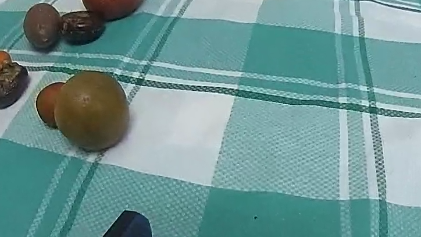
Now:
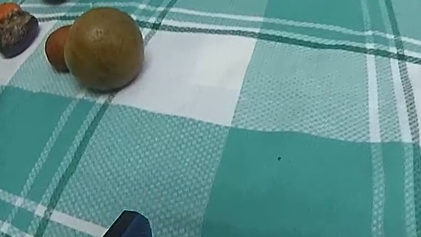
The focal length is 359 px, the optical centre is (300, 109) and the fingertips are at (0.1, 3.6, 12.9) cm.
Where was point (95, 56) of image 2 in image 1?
[83, 122]
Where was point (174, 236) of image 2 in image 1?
out of view
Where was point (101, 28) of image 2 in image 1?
[88, 94]
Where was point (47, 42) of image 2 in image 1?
[37, 98]
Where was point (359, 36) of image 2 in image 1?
[332, 89]
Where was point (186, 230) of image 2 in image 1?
out of view
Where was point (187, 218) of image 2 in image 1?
out of view
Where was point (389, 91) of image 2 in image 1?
[360, 147]
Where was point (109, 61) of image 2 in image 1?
[95, 126]
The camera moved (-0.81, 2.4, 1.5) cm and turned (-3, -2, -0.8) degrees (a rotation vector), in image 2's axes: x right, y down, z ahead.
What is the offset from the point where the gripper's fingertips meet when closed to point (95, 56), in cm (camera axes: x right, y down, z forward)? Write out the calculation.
Same point in image 1: (83, 122)
Lens distortion: too large to triangulate
Depth: about 16.9 cm
Right of the camera: about -11.0 cm
Down from the camera: about -2.8 cm
Offset = (right, down, depth) - fingertips = (-11.0, -2.8, 16.9) - (0.1, 3.6, 12.9) = (-11.1, -6.4, 4.0) cm
Between the fingers? no
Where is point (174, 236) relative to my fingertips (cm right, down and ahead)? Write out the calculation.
Same point in image 1: out of view, so can't triangulate
Depth: about 14.1 cm
Right of the camera: about -5.5 cm
Down from the camera: about 5.5 cm
Offset = (right, down, depth) - fingertips = (-5.5, 5.5, 14.1) - (0.1, 3.6, 12.9) = (-5.6, 1.9, 1.2) cm
Between the fingers? no
